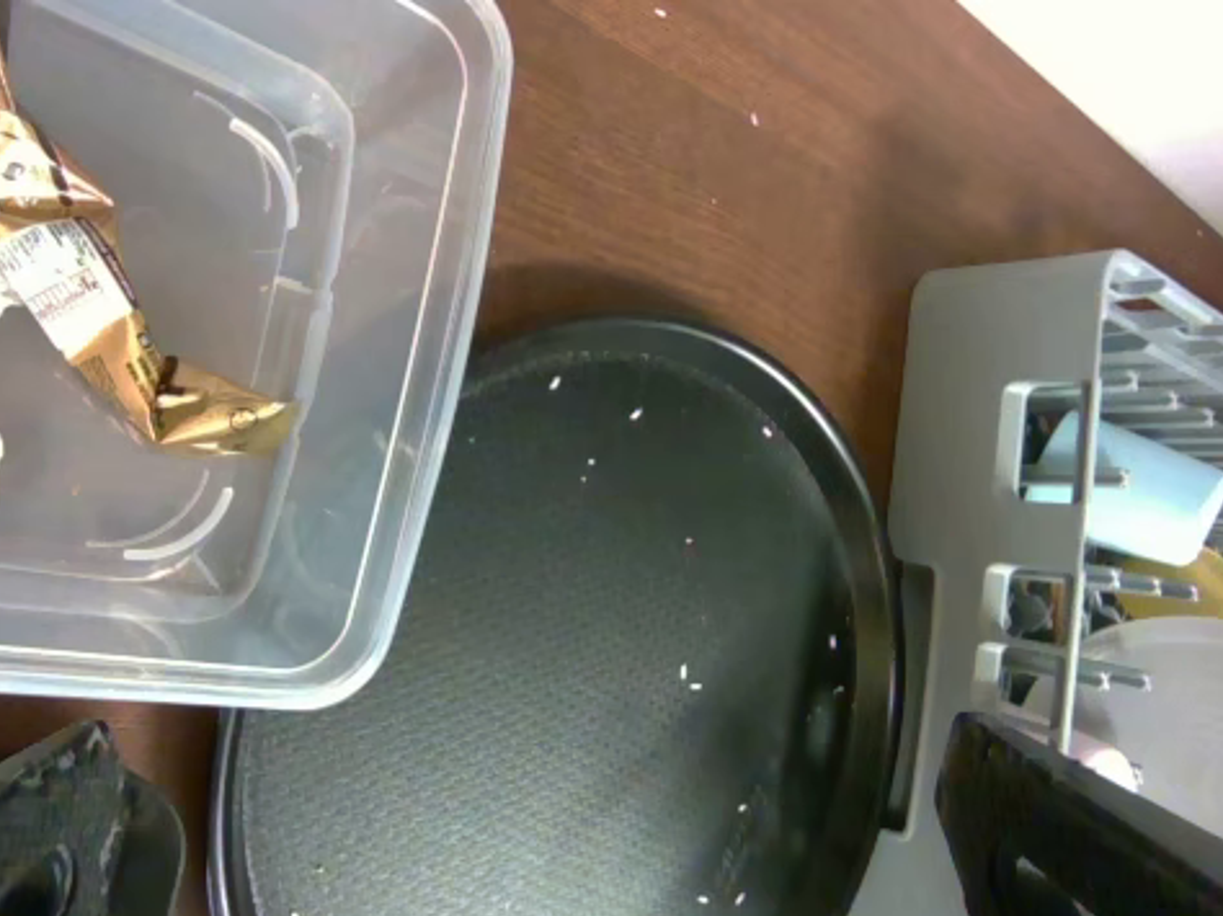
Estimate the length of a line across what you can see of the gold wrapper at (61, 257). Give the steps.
Physical size: about 3.3 cm
Opposite edges: (17, 291), (115, 216)
Apparent size = sqrt((115 - 17)^2 + (291 - 216)^2) = 123 px
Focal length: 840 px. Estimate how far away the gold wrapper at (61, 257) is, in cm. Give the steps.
Distance = focal length * physical size / apparent size = 840 * 3.3 / 123 = 22.5 cm
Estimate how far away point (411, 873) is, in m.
0.32
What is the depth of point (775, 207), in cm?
43.2
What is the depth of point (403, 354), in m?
0.22
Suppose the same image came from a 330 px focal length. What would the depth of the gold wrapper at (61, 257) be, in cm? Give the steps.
Distance = focal length * physical size / apparent size = 330 * 3.3 / 123 = 8.9 cm
